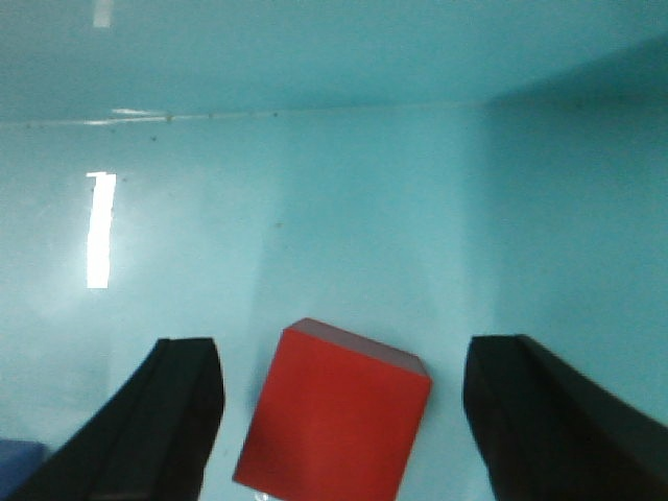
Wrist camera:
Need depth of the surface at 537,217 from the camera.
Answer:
5.8 inches, roughly.
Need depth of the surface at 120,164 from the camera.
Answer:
6.4 inches, roughly.
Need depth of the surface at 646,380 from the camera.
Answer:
5.6 inches, roughly.
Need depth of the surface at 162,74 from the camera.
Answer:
5.2 inches, roughly.
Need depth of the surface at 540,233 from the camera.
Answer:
5.8 inches, roughly.
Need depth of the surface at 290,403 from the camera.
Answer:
4.6 inches, roughly.
